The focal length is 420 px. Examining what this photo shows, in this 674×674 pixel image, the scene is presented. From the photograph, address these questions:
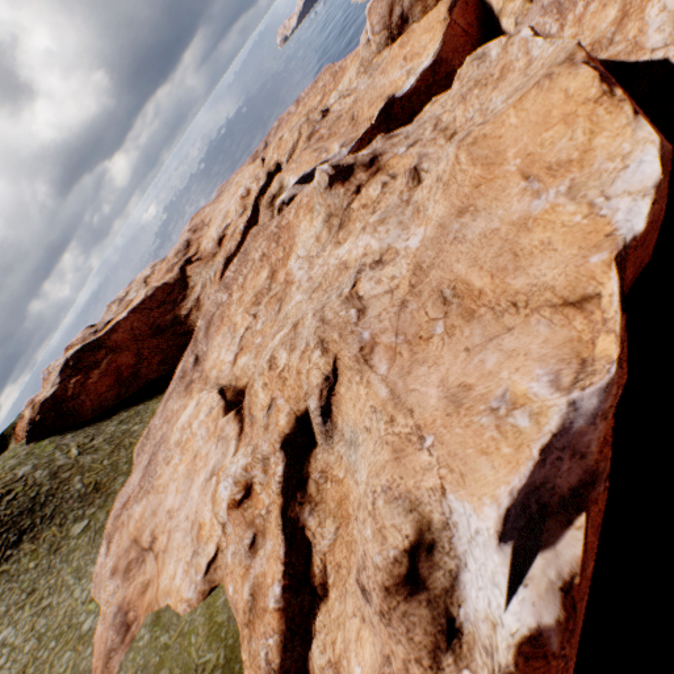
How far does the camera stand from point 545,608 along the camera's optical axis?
889 centimetres

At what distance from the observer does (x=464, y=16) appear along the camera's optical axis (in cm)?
4181

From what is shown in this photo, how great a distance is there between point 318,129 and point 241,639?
1933 inches

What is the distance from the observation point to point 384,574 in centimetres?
1213

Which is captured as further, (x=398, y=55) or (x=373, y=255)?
(x=398, y=55)

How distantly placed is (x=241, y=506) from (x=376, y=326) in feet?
35.6

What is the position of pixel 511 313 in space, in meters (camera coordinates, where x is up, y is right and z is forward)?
(0.86, 6.61, 15.66)

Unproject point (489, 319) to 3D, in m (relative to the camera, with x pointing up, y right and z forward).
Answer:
(0.63, 5.99, 16.30)

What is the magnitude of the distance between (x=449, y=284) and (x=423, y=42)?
36006 millimetres

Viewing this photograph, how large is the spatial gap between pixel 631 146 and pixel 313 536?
1931cm

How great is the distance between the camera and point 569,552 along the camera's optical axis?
9784mm

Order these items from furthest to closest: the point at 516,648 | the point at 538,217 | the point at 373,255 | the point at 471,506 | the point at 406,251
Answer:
the point at 373,255 → the point at 406,251 → the point at 538,217 → the point at 471,506 → the point at 516,648

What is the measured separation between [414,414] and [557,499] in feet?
16.6

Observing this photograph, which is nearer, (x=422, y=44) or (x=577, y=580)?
(x=577, y=580)

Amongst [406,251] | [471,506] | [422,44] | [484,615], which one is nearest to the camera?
[484,615]

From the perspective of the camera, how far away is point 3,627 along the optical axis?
28.5 meters

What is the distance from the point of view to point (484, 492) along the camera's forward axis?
11237mm

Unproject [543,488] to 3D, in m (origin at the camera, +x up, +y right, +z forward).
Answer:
(-4.15, 5.65, 10.96)

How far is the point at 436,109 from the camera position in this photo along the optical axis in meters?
33.9

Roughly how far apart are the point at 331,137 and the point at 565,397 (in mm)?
43986

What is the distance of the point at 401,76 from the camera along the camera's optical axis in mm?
43154

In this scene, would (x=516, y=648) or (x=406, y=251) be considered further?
(x=406, y=251)

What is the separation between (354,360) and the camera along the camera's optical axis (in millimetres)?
19001
